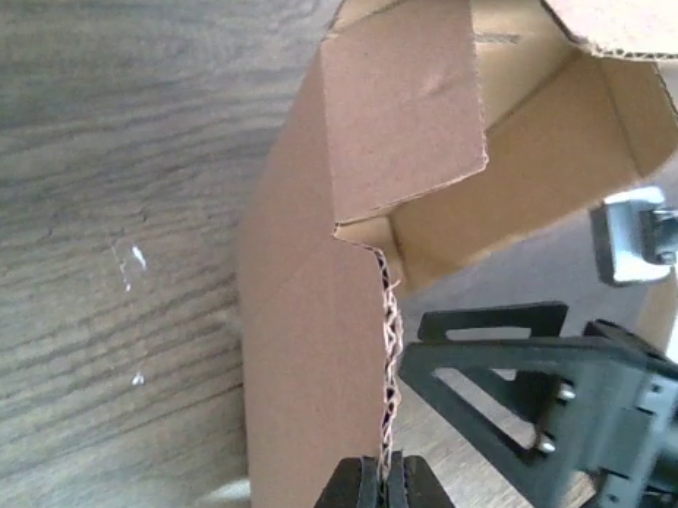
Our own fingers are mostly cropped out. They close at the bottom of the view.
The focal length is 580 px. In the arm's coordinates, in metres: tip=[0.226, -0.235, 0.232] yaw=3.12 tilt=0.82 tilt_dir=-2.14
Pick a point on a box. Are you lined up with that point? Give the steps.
Box: pixel (463, 107)
Where the gripper would land, going straight down: (162, 445)
Offset right in the image ≈ 0.013 m
Offset up in the image ≈ 0.069 m
Image right, in the arm's axes = (cos(yaw), sin(yaw)) = (cos(3.12), sin(3.12)) = (-1.000, 0.022)
Image up, in the arm's axes = (-sin(yaw), cos(yaw)) = (-0.022, -1.000)
Move = offset right × image right + offset up × image up = 0.013 × (-1.000, 0.022) + 0.069 × (-0.022, -1.000) = (-0.015, -0.069) m
Goal = tip + move = (0.226, -0.235) + (-0.015, -0.069) = (0.211, -0.304) m
Distance to move = √((-0.015)² + (-0.069)²) = 0.071 m
Lined up (within 0.02 m)? 0.071 ≥ 0.02, so no
